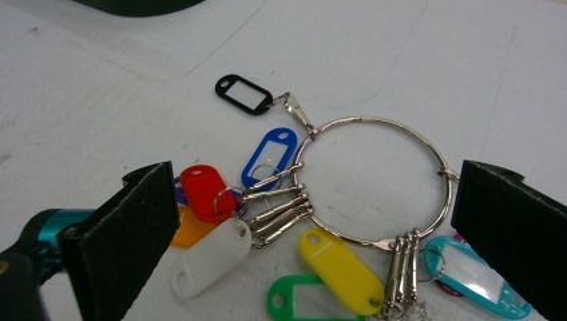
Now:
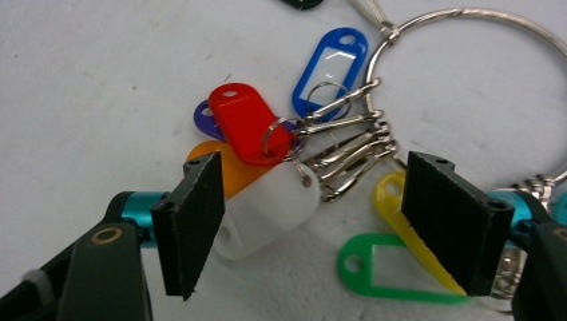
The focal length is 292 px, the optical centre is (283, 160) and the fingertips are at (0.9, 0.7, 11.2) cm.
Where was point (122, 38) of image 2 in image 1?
[121, 132]
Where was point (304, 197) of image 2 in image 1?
[240, 244]
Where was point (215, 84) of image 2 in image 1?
[187, 166]
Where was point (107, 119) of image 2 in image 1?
[101, 191]
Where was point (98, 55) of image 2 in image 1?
[101, 143]
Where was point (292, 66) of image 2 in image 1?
[243, 153]
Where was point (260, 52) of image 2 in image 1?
[221, 144]
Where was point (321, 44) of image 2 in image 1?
[265, 139]
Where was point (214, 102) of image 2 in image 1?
[184, 178]
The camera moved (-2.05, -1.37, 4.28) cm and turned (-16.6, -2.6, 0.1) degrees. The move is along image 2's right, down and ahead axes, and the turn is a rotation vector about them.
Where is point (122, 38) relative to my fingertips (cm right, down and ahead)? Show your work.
In image 1: (121, 132)
Lens distortion: small
Corrected for the turn = (121, 132) rotated by (16.6, 2.6, -0.1) degrees = (127, 44)
Disparity in y = 44 - 38 = 6 px, too small to triangulate
Depth ≈ 14.3 cm
Right of the camera = (x - centre x) · depth / focal length = (122 - 283) · 14.3 / 292 = -7.9 cm
Down from the camera = (y - centre y) · depth / focal length = (38 - 160) · 14.3 / 292 = -6.0 cm
Offset = (right, down, depth) - fingertips = (-7.9, -6.0, 14.3) - (0.9, 0.7, 11.2) = (-8.8, -6.7, 3.1) cm
Between the fingers? no
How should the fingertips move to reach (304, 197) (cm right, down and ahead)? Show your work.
In image 1: (240, 244)
Lens distortion: small
Corrected for the turn = (240, 244) rotated by (16.6, 2.6, -0.1) degrees = (255, 157)
Disparity in x = 255 - 304 = -49 px
Pixels from centre = 255 - 283 = -28 px
Depth = (focal length · move right - pixels from centre · move ahead) / disparity = (292 · (-2.05) - (-28) · 4.28) / (-49) = (-598.6 - (-119.84)) / (-49) = -478.76 / (-49) = 9.8 cm
Right of the camera = (x - centre x) · depth / focal length = (304 - 283) · 9.8 / 292 = 0.7 cm
Down from the camera = (y - centre y) · depth / focal length = (197 - 160) · 9.8 / 292 = 1.2 cm
Offset = (right, down, depth) - fingertips = (0.7, 1.2, 9.8) - (0.9, 0.7, 11.2) = (-0.2, 0.5, -1.4) cm
Between the fingers? yes
